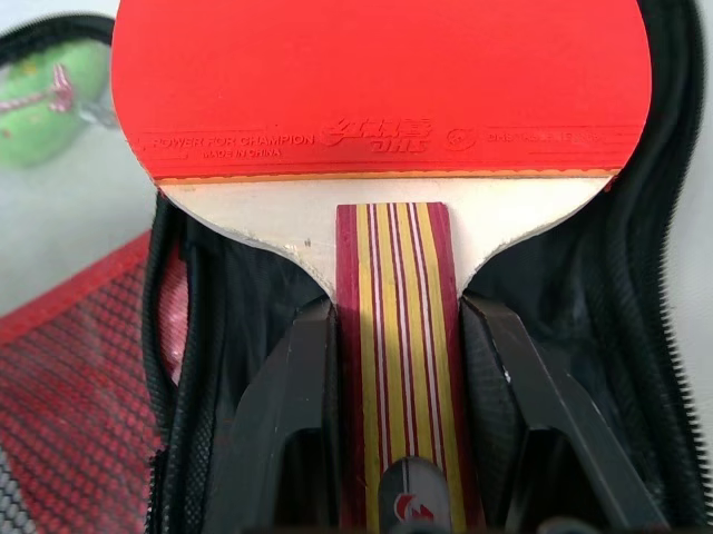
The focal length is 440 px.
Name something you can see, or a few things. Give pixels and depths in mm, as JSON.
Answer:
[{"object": "table tennis paddle", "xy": [379, 78], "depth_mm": 107}]

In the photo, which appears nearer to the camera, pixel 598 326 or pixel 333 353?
pixel 333 353

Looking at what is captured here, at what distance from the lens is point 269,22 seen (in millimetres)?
108

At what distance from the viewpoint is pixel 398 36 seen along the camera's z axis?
10.8cm

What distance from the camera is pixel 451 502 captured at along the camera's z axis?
72mm

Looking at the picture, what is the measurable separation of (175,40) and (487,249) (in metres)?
0.091

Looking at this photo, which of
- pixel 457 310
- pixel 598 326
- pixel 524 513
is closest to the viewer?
pixel 524 513

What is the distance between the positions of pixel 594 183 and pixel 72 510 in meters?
0.162

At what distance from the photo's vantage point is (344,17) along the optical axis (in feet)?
0.354

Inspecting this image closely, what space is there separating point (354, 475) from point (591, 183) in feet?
0.279

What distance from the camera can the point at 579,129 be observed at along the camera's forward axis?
10.6 centimetres

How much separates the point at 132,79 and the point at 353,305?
0.259 ft

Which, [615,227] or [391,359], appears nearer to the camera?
[391,359]

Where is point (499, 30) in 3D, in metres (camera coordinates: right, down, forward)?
(0.037, -0.059, 0.109)

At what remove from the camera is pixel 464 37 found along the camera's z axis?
0.109m

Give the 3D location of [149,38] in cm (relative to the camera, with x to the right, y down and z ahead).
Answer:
(-5.0, -5.7, 10.8)

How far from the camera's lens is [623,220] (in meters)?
0.126

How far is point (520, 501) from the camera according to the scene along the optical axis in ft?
0.202
